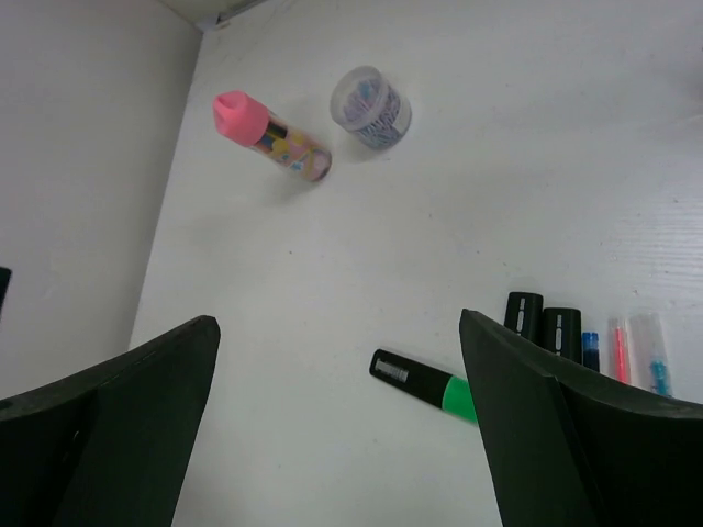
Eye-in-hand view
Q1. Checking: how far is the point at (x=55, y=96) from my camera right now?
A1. 57.7cm

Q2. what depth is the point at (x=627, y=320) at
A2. 27.4cm

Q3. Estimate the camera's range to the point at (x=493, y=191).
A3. 34.8cm

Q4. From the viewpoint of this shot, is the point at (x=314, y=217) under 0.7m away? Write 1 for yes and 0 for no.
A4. 1

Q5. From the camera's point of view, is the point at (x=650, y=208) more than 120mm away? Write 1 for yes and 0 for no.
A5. 1

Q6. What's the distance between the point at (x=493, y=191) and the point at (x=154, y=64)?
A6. 60.5cm

